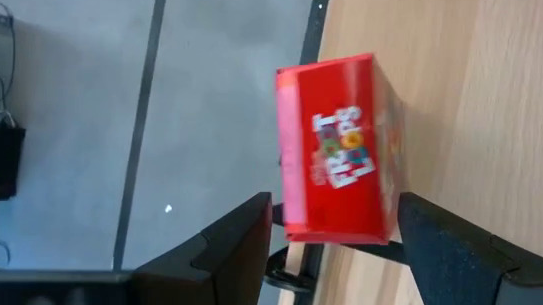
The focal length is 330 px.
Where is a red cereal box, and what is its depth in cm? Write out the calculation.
Location: (338, 113)
Opposite edges: (335, 60), (346, 242)
Span in pixels = √((346 − 335)² + (242 − 60)²) = 182 px
Actual span ≈ 6.8 cm
Distance = focal length × actual span / span in pixels = 330 × 6.8 / 182 = 12.3 cm
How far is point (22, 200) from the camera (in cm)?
205.4
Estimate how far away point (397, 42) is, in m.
0.232
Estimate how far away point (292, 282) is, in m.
0.392
